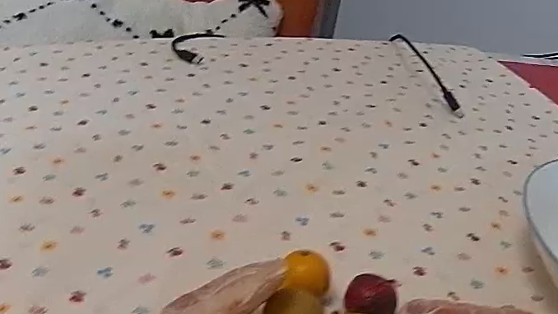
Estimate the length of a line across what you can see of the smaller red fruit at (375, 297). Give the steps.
Real size: about 2.4 cm
Edge pixels: (346, 288), (396, 304)
Size in pixels = sqrt((396 - 346)^2 + (304 - 288)^2) = 52 px
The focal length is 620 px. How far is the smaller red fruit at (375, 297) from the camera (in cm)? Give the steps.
Depth = focal length * real size / size in pixels = 620 * 2.4 / 52 = 28.6 cm
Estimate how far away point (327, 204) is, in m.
0.367
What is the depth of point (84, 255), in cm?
28.0
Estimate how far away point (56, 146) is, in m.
0.355
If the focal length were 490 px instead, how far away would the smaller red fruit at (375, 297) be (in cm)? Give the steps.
Depth = focal length * real size / size in pixels = 490 * 2.4 / 52 = 22.6 cm
